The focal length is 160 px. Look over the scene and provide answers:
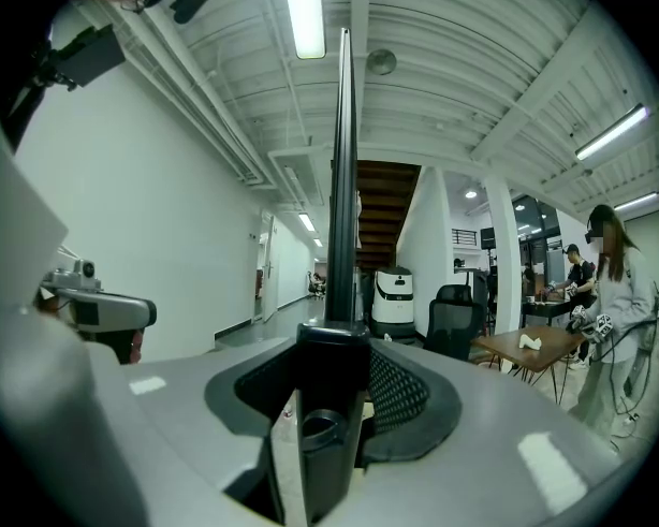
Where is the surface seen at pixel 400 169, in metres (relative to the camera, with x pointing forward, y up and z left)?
(1.961, 1.320, -0.994)

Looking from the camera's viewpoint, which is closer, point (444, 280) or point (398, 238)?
point (444, 280)

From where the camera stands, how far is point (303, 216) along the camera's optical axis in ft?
11.58

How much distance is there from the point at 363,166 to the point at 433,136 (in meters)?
0.97

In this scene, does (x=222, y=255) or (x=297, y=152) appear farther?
(x=222, y=255)

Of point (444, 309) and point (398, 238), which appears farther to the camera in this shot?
point (398, 238)

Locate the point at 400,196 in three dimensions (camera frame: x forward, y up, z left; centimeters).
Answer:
(242.0, 109.4, -117.1)

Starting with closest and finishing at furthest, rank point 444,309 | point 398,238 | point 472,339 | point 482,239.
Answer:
1. point 472,339
2. point 444,309
3. point 482,239
4. point 398,238

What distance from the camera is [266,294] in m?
2.95

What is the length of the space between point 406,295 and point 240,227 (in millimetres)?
2732

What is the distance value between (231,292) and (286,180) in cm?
181.9

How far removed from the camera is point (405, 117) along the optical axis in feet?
4.16

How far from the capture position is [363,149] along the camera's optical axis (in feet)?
5.23

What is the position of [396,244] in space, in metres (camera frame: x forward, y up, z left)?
(3.111, 0.389, -1.353)

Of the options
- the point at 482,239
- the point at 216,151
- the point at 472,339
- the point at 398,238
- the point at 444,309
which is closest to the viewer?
the point at 472,339

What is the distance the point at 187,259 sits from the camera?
1.40m

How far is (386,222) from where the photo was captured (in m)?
2.88

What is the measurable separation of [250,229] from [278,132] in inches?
61.05

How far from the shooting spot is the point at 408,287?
231.8 cm

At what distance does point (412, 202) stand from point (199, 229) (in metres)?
3.09

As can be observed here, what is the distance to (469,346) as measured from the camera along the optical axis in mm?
957

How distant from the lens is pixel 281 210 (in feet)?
11.04

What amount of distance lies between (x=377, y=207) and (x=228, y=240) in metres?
2.38
